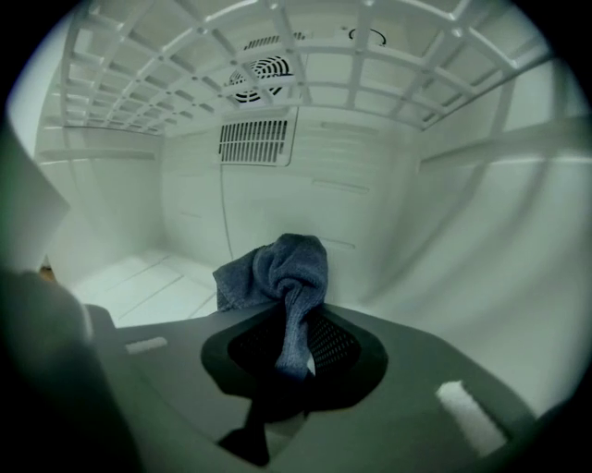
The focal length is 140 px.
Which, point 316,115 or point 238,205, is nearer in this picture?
point 316,115

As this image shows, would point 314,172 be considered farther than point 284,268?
Yes

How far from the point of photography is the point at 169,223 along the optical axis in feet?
0.649

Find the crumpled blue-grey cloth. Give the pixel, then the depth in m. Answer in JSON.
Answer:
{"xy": [277, 269], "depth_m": 0.102}

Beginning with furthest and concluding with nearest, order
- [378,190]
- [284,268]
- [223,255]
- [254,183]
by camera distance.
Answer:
[223,255], [254,183], [378,190], [284,268]

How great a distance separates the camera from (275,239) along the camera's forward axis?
0.537ft

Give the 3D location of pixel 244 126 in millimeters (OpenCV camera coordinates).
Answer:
(-62, -127, 134)

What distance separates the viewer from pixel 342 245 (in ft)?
0.479

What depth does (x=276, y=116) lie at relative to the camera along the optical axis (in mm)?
125

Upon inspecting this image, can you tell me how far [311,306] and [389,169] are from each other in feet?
0.456

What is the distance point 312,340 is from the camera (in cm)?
9.3

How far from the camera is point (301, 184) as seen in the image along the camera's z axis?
0.140 metres

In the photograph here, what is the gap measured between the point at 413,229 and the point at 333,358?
0.452 feet

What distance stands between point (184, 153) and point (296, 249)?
0.725 ft

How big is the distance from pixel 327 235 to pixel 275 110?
5.86 inches

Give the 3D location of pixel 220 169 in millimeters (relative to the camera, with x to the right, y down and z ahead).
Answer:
(-98, -82, 155)

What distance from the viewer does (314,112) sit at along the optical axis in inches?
4.55

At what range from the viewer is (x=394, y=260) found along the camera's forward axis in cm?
13.4
